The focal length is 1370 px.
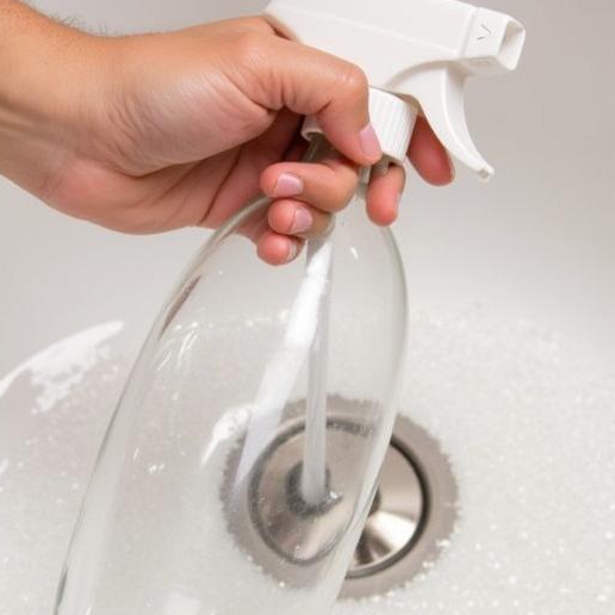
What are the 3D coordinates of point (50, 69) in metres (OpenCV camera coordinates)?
(-0.09, -0.08, 0.50)

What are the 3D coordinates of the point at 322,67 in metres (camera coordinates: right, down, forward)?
(0.00, -0.08, 0.44)

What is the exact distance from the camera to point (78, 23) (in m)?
0.60

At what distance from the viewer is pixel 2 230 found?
0.61 meters

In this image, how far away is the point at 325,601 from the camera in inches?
18.1

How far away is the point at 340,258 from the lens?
1.64ft

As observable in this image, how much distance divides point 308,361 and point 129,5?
0.66 feet

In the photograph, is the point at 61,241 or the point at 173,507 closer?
the point at 173,507

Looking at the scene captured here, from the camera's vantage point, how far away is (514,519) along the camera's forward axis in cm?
58

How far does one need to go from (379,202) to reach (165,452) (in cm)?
12

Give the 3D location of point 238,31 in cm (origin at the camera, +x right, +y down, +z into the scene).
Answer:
(-2, -9, 47)

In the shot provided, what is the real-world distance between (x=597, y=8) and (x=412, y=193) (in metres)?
0.12

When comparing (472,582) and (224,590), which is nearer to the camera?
(224,590)

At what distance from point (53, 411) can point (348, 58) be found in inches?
9.4

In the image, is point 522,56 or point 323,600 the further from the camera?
point 522,56

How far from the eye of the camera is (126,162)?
20.5 inches

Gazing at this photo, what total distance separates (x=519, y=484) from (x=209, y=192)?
0.60 ft

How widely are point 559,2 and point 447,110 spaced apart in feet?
0.52

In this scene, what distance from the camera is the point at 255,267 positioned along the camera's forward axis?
1.66 ft

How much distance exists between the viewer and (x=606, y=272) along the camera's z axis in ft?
2.04

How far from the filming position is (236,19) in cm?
48
